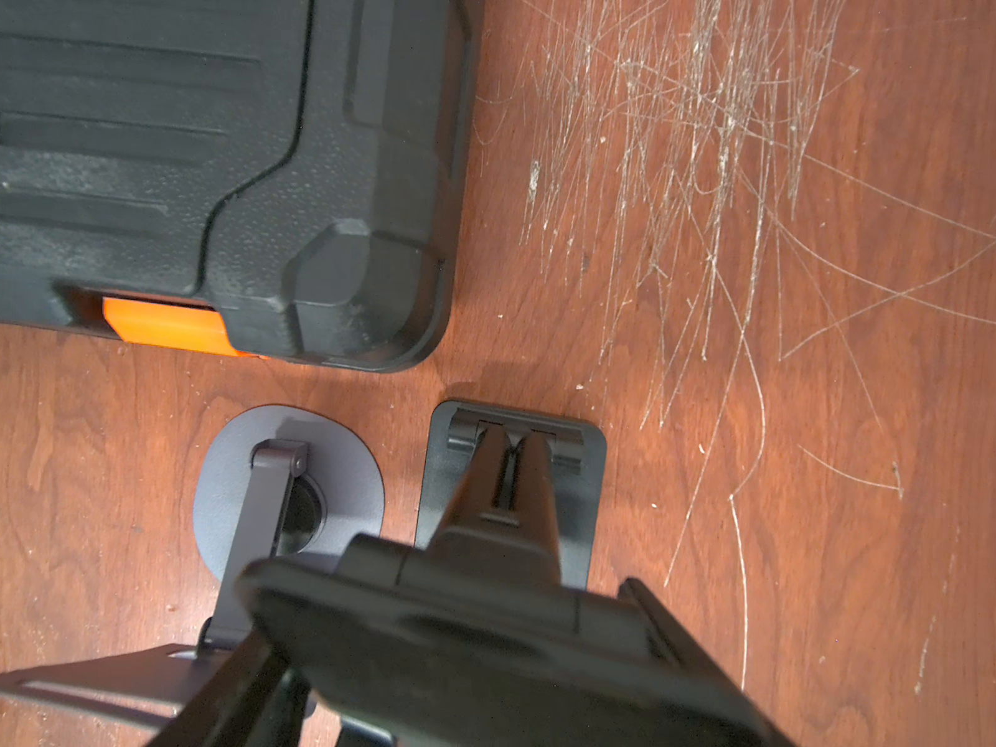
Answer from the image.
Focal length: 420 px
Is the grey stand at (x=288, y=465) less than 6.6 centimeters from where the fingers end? no
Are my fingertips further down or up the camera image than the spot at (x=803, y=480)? down
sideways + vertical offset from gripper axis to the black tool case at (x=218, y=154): left: 6.1 centimeters, up: 8.6 centimeters
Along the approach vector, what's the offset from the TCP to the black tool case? 4.9 centimeters
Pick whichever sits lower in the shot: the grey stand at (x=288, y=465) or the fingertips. the fingertips
